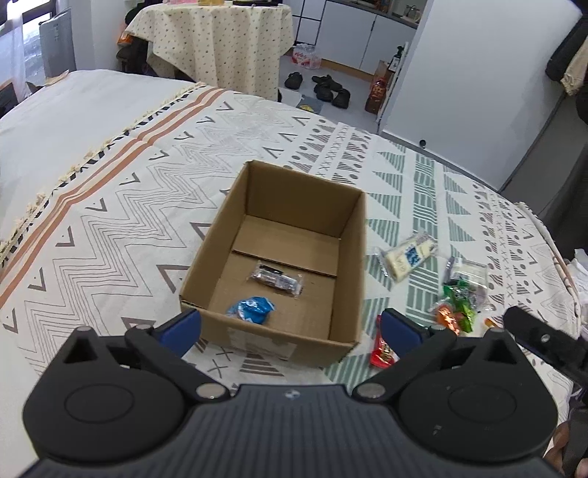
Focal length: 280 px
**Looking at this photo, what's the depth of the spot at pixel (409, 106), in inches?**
Roughly 52.3 in from the viewpoint.

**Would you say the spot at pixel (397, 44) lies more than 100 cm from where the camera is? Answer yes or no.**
Yes.

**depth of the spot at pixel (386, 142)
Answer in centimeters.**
The camera is 62.8 cm from the spot at pixel (386, 142).

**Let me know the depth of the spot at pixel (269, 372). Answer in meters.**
Around 0.274 m.

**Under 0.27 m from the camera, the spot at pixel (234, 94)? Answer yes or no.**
No.

